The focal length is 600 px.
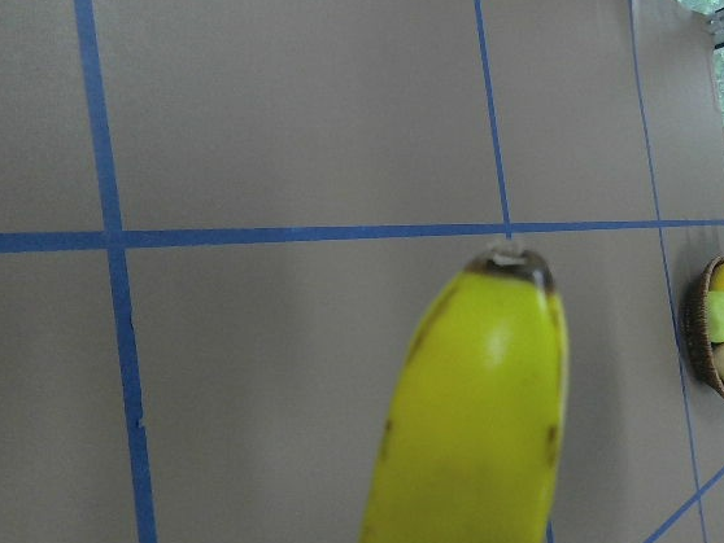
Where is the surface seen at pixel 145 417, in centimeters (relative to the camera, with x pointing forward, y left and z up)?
(33.9, 12.1, -8.2)

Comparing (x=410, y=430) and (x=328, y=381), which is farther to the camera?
(x=328, y=381)

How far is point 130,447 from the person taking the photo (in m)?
0.331

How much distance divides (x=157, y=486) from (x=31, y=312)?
118 millimetres

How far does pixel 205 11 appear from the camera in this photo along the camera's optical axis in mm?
395

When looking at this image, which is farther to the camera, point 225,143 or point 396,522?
point 225,143

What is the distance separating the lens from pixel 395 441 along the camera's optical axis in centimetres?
11.4

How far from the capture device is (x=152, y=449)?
1.111ft

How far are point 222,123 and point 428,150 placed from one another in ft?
0.675

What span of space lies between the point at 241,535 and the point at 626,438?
0.537m

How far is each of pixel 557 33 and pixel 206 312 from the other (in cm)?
57.7

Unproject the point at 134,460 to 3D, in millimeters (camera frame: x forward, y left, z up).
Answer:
(331, 125, -104)

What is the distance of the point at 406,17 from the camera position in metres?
0.533

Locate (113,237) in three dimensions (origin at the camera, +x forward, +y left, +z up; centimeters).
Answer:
(33.8, 13.9, 1.9)

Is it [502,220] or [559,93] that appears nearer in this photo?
[502,220]

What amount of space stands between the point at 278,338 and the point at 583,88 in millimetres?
558

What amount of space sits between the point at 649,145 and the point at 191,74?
733mm

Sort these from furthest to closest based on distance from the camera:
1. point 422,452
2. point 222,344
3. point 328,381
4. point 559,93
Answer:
point 559,93, point 328,381, point 222,344, point 422,452

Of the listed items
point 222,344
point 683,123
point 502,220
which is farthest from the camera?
point 683,123

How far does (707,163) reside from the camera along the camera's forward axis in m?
1.054

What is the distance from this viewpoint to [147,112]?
1.180 feet

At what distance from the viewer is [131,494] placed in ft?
1.077

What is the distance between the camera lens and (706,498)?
0.884m
